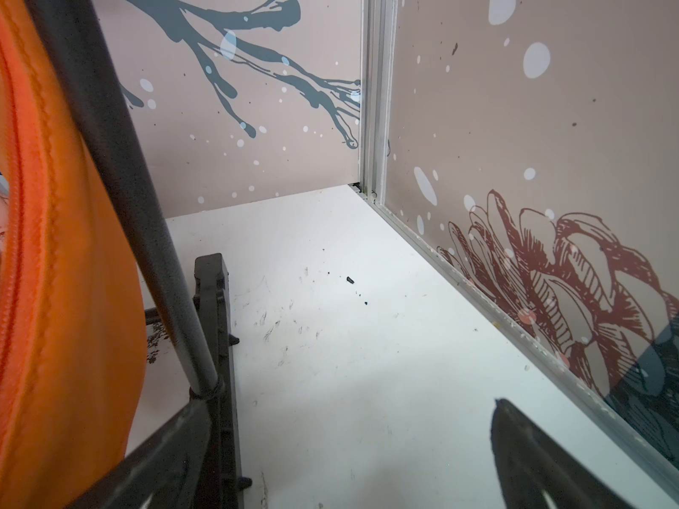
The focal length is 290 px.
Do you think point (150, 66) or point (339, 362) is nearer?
point (339, 362)

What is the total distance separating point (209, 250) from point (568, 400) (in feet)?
1.254

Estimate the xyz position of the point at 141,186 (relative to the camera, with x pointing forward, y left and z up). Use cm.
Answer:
(11.7, 7.9, 2.6)

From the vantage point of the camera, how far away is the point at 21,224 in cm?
7.5

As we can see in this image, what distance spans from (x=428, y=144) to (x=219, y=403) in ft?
1.171

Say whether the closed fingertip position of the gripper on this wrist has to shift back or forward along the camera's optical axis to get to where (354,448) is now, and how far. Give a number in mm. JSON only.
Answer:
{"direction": "forward", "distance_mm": 93}

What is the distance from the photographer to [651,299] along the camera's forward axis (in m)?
0.196

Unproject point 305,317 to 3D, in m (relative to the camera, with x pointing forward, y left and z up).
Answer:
(0.276, 0.032, -0.056)

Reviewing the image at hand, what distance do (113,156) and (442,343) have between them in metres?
0.249

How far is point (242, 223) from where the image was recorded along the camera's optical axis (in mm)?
414

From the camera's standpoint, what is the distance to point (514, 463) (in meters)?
0.080

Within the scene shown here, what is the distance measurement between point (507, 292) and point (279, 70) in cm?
41.4

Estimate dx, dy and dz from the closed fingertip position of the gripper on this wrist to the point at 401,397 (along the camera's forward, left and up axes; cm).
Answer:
(11.8, -4.3, -5.0)

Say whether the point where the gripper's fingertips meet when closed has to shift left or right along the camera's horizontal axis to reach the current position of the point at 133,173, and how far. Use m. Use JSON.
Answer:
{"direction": "left", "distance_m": 0.083}

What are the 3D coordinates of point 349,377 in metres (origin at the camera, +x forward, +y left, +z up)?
(0.227, -0.008, -0.091)

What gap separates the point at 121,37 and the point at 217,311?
33.7 cm

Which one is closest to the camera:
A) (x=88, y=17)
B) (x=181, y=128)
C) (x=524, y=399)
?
(x=88, y=17)

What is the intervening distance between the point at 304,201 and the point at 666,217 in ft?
1.309

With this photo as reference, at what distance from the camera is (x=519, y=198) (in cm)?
27.0

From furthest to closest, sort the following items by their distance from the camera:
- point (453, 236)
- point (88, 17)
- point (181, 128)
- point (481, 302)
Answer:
point (181, 128), point (453, 236), point (481, 302), point (88, 17)

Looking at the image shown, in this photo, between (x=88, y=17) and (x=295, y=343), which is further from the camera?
(x=295, y=343)

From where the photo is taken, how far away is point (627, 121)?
17.9 centimetres

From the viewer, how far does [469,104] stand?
297mm

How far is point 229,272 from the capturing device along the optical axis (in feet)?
1.083

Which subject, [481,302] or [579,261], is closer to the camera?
[579,261]

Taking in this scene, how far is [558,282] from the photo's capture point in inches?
10.12

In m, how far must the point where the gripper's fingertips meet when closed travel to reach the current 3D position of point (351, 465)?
0.113
